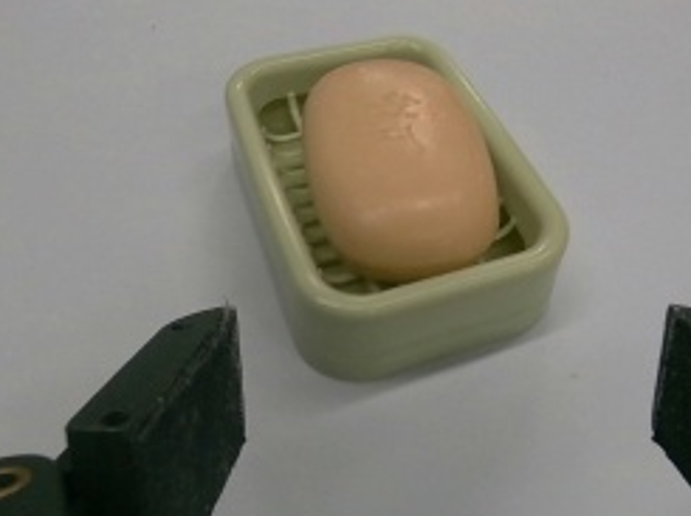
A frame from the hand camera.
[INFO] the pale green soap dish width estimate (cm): 8.5
